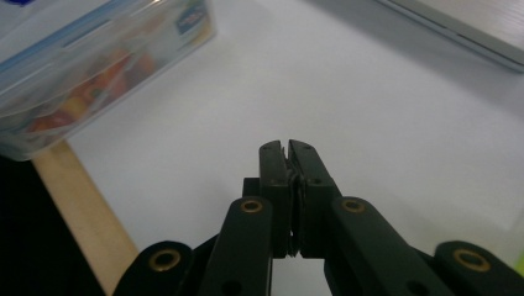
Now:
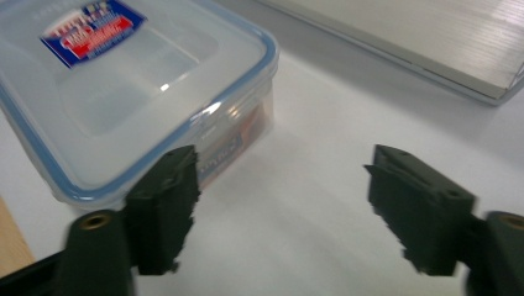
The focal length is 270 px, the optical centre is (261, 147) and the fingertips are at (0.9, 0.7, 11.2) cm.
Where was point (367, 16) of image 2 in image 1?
out of view
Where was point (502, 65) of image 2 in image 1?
out of view
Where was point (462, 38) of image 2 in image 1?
[499, 6]
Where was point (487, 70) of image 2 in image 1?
[520, 37]
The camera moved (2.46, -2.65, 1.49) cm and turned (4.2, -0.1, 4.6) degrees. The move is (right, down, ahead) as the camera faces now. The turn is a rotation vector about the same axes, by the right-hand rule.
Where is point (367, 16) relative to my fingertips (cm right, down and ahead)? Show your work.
In image 1: out of view, so can't triangulate
Depth by eye ≈ 22.3 cm
Right of the camera ≈ 8.9 cm
Down from the camera ≈ -11.0 cm
From the fingertips = (right, down, depth) - fingertips = (8.9, -11.0, 22.3) - (0.9, 0.7, 11.2) = (8.0, -11.7, 11.1) cm
Between the fingers? no
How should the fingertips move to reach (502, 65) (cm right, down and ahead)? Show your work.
In image 1: out of view, so can't triangulate
Depth by eye ≈ 18.3 cm
Right of the camera ≈ 16.5 cm
Down from the camera ≈ -5.6 cm
From the fingertips = (right, down, depth) - fingertips = (16.5, -5.6, 18.3) - (0.9, 0.7, 11.2) = (15.6, -6.3, 7.1) cm
Between the fingers? no
